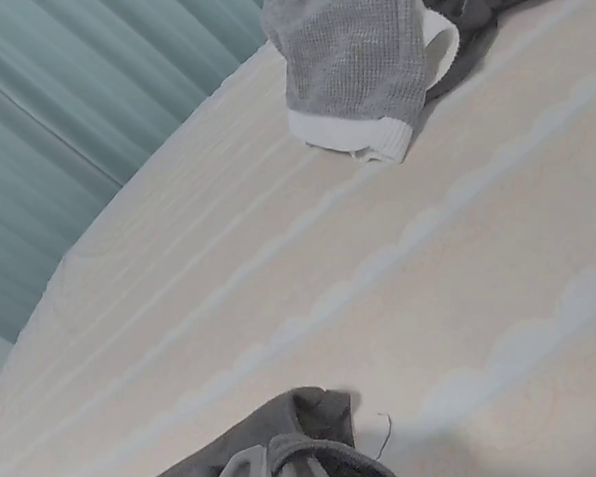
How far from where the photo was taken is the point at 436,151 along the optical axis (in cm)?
19.7

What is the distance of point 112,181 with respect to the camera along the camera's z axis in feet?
5.134

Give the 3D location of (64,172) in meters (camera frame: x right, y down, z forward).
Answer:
(-1.113, -0.337, 1.487)

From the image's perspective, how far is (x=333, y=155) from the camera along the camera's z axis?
27.4cm

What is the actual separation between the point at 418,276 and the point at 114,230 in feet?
2.631

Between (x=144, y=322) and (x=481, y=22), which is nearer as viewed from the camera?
(x=481, y=22)

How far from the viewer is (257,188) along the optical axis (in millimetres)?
331

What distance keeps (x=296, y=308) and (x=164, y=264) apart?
240 millimetres

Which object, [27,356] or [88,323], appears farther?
[27,356]

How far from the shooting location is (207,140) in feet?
2.137

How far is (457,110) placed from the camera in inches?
8.17

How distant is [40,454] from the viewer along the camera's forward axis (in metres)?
0.307

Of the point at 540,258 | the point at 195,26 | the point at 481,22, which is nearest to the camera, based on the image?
the point at 540,258

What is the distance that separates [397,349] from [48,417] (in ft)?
1.517

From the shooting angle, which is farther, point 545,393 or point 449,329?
point 449,329

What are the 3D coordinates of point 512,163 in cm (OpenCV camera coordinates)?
(10.1, -3.6, 15.5)

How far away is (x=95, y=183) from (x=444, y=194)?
1.748m

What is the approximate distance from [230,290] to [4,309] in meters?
2.495

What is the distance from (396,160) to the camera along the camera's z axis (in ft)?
0.697

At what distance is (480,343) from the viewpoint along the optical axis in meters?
0.116

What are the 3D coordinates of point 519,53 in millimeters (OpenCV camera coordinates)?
(145, -121, 200)

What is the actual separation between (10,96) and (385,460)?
1869 mm

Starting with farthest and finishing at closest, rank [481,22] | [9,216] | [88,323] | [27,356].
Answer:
[9,216]
[27,356]
[88,323]
[481,22]
